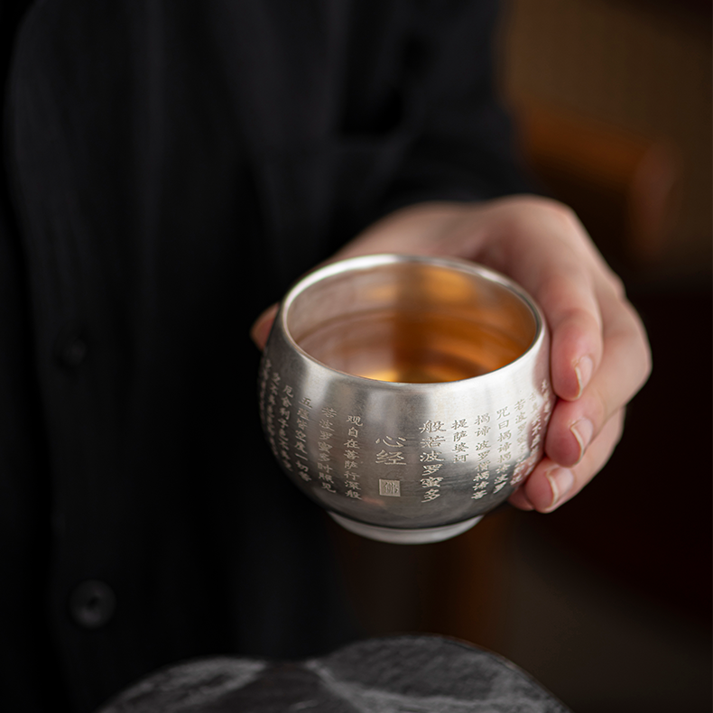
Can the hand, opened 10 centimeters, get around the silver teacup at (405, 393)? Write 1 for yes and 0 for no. 1
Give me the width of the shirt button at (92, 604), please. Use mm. 15 millimeters.
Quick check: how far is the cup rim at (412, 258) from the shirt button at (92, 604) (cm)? 15.6 centimeters.
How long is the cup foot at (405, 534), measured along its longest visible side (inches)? 1.4 inches.
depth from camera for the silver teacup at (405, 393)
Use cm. 24.0 centimeters.
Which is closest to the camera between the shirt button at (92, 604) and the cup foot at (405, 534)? The cup foot.
